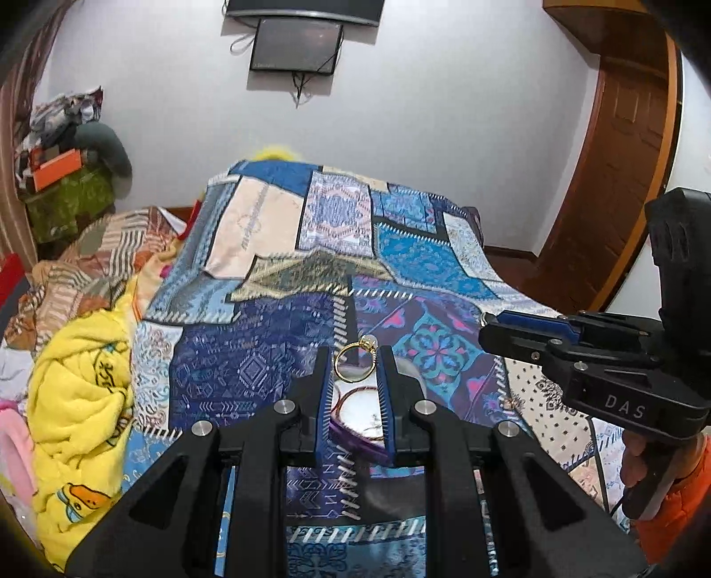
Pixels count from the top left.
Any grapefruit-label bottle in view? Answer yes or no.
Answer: no
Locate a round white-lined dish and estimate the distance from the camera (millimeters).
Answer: (360, 413), 209 mm
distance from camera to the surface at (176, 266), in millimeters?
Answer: Depth: 423 mm.
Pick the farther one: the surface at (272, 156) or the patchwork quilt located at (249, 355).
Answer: That's the surface at (272, 156).
